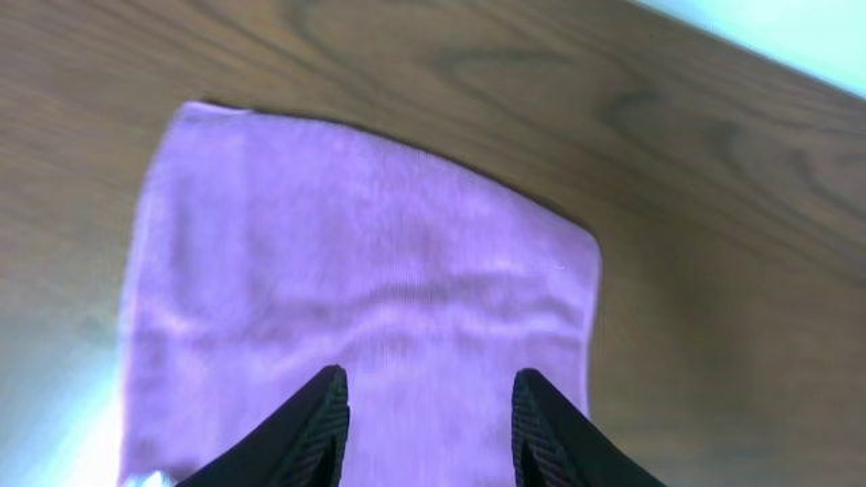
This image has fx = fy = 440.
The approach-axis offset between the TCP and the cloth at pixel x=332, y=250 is 18.9 cm.
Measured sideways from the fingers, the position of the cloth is 6.5 cm left.
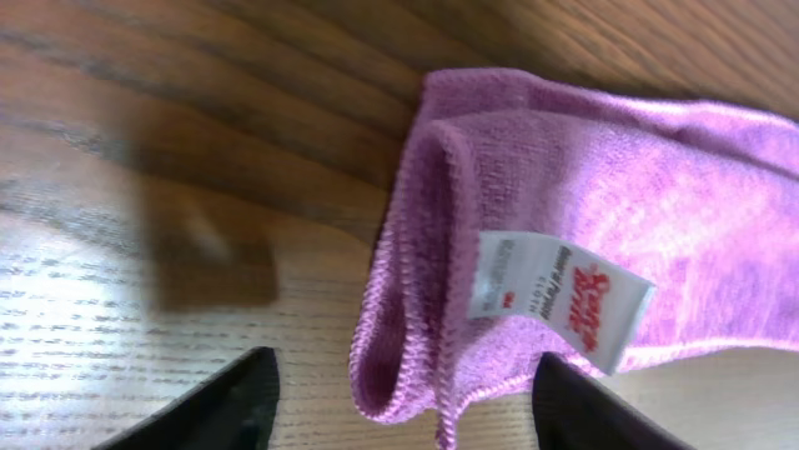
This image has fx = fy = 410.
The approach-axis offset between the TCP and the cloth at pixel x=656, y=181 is 5.6 cm.
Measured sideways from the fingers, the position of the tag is 4.2 cm right.
